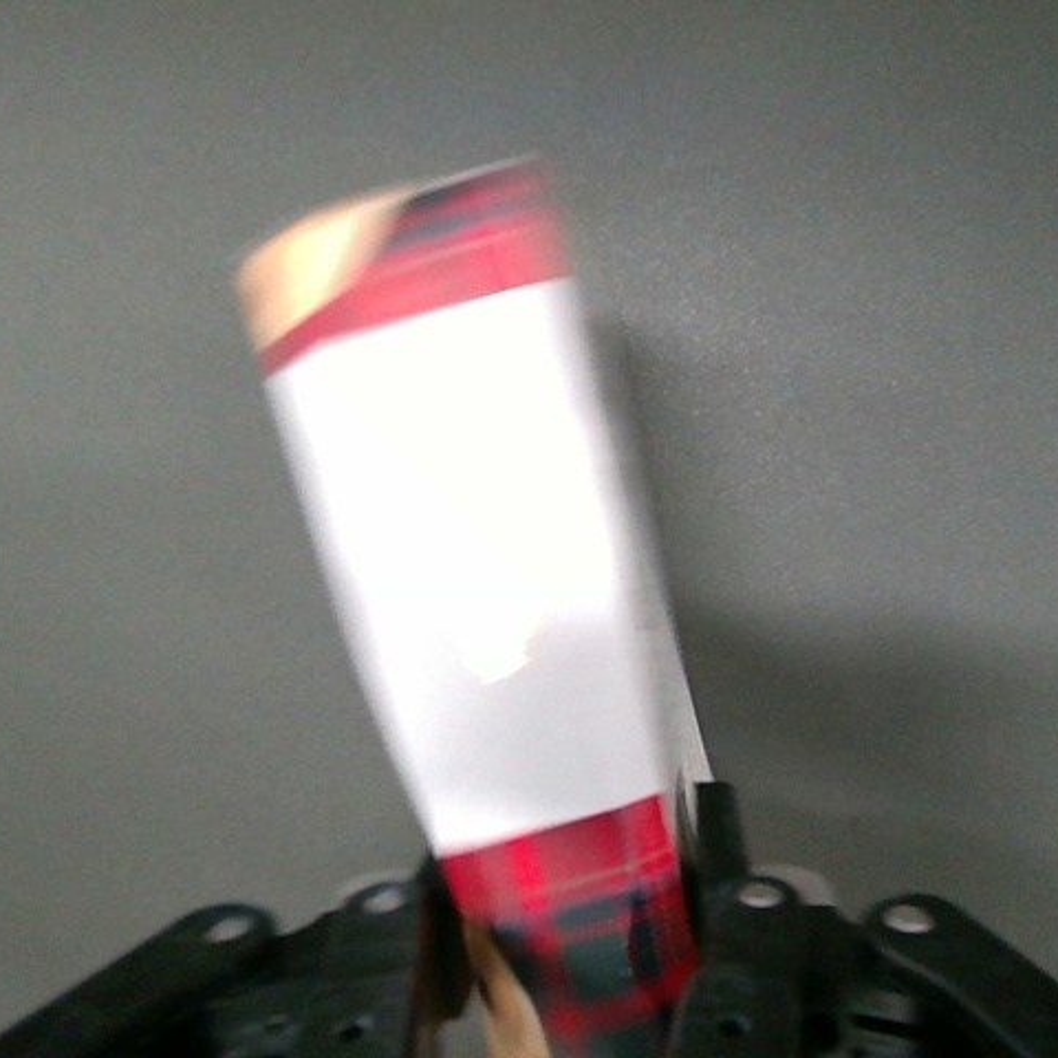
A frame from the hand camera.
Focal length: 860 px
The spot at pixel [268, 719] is 0.0 inches above the table.
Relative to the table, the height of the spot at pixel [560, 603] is 3.6 inches.
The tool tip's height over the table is 1.6 inches.
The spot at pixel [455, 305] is 3.9 inches above the table.
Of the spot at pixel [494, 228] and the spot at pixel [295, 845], the spot at pixel [295, 845] is lower.
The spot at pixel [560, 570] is 3.6 inches above the table.
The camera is 7.9 inches above the table.
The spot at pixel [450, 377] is 3.9 inches above the table.
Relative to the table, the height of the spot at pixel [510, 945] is 3.3 inches.
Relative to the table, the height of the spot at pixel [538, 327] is 3.8 inches.
